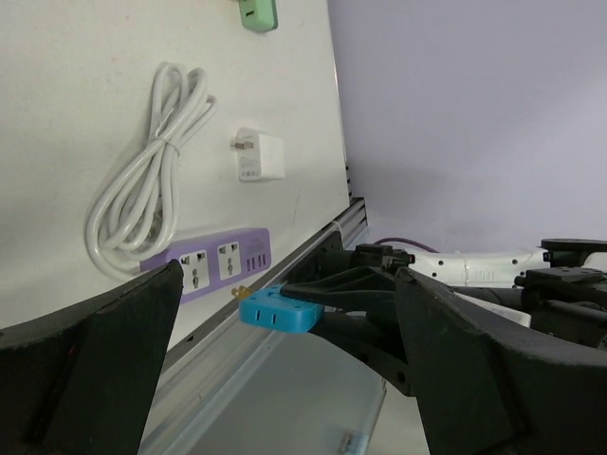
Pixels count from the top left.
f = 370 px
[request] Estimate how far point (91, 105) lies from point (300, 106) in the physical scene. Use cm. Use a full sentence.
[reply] From point (300, 106) to point (91, 105) it is 35.8 cm.
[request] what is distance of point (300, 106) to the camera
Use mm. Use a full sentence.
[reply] Point (300, 106) appears at a camera distance of 579 mm.
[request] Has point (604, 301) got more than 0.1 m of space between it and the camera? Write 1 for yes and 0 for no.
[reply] 1
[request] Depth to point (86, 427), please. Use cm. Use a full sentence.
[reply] The distance from the camera to point (86, 427) is 8.5 cm.
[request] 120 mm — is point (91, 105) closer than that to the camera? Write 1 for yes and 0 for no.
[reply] 0
